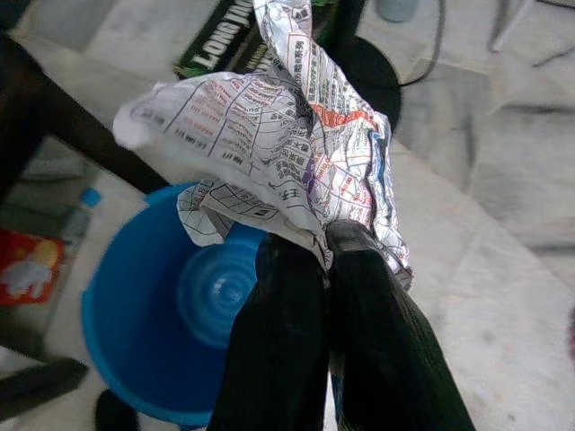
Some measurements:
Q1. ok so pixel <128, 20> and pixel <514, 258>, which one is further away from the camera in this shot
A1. Pixel <128, 20>.

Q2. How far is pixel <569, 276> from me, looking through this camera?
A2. 65.7 cm.

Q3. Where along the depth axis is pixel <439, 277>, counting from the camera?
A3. 65.6 cm.

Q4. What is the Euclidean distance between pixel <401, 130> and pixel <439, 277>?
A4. 28.6 cm.

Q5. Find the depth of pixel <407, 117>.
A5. 70.8 cm.

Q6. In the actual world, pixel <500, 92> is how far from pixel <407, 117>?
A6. 20.1 cm.

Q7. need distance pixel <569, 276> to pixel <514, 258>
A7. 10.1 cm.

